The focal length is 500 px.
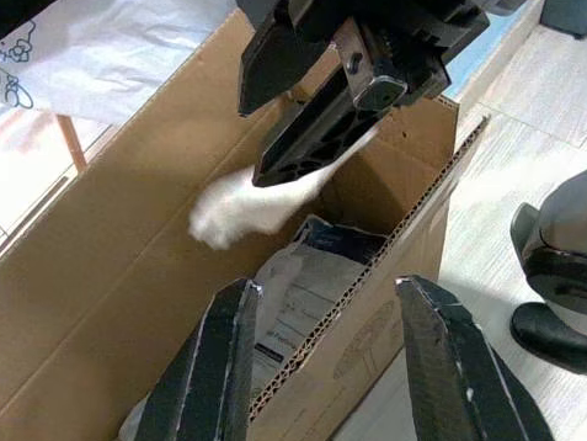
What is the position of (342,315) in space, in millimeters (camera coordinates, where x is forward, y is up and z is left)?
(294, -56, -29)

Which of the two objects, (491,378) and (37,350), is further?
(37,350)

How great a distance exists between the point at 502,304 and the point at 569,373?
0.106 m

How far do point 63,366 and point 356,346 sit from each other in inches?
9.45

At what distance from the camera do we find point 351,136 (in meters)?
0.188

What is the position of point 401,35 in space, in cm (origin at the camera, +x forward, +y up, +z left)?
(14.8, 5.4, -3.2)

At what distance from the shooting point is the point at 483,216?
0.698 m

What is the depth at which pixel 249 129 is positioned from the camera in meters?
0.442

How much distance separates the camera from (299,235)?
1.960 ft

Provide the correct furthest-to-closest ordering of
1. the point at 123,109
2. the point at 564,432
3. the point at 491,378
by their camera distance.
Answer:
the point at 123,109, the point at 564,432, the point at 491,378

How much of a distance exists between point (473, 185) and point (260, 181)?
1.883 ft

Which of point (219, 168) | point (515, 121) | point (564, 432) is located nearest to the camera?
point (219, 168)

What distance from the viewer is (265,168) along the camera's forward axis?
0.214 m

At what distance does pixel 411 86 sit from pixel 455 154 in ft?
0.522

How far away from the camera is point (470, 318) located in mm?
85

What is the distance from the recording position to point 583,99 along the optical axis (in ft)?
2.500

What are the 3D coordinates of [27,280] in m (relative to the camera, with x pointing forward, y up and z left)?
(0.347, -0.042, 0.186)

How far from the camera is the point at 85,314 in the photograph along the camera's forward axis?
398 millimetres

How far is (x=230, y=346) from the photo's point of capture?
0.079 metres

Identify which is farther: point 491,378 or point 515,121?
point 515,121

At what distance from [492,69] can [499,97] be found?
0.045 meters

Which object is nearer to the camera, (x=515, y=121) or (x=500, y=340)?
(x=500, y=340)
